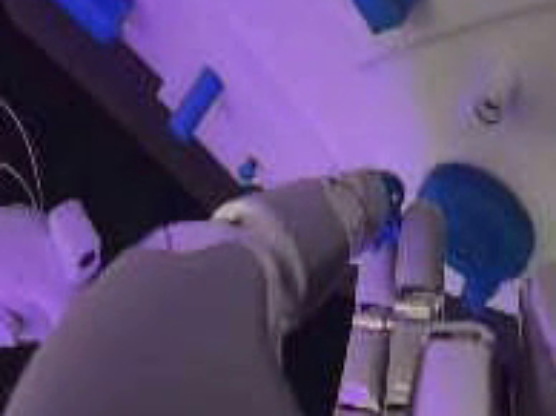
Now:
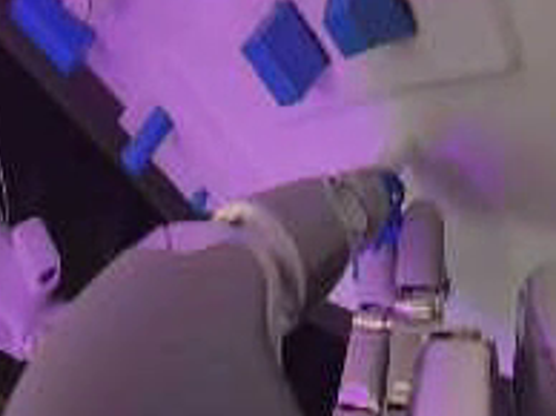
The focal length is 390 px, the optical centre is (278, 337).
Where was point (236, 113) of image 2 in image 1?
[300, 62]
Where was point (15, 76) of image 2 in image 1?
[43, 65]
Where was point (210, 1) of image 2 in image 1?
out of view
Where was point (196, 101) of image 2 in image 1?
[251, 58]
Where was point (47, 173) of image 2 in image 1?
[79, 161]
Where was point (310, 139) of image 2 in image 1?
[389, 82]
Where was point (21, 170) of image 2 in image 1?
[53, 156]
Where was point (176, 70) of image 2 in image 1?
[229, 22]
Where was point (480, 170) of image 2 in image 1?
out of view
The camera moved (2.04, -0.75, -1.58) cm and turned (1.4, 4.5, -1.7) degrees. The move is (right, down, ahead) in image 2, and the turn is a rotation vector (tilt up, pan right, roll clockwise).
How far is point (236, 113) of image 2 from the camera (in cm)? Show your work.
Same point in image 1: (300, 62)
Lens distortion: too large to triangulate
Depth ≈ 17.8 cm
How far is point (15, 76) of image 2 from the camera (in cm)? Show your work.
Same point in image 1: (43, 65)
Lens distortion: too large to triangulate
Depth ≈ 45.7 cm
